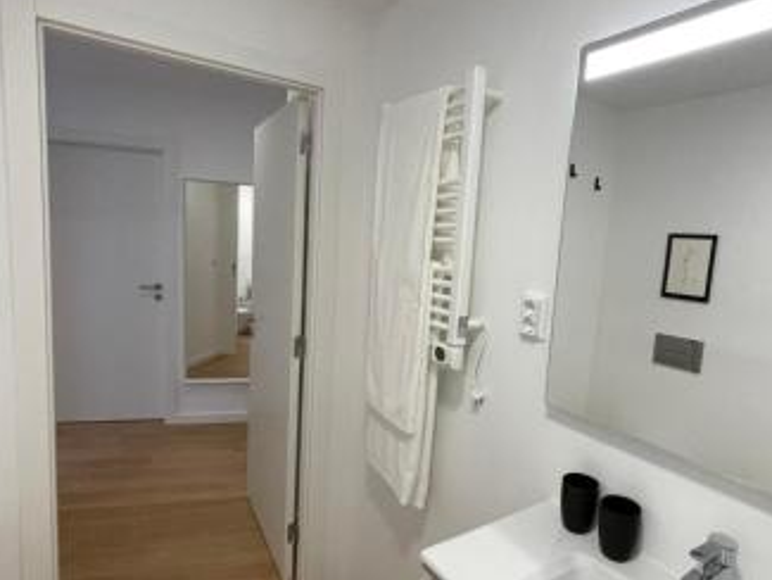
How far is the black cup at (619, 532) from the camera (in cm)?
109.5
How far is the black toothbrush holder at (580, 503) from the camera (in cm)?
118.3
